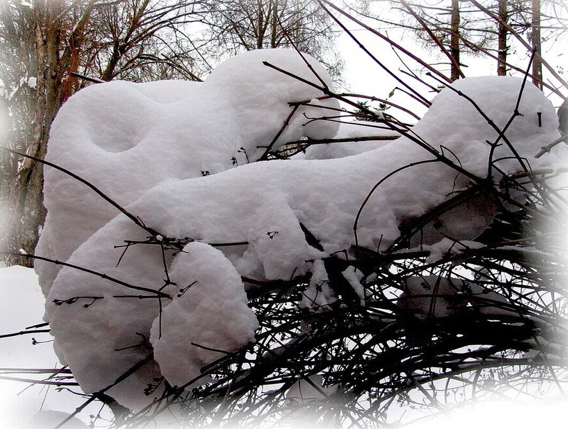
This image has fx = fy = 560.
**what is distance of the clump of snow at (236, 206) to the camera
[metres] Answer in JSON.**
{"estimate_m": 1.46}

**How long is the clump of snow at (236, 206) in actual size? [metres] Answer in JSON.**
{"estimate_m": 1.40}

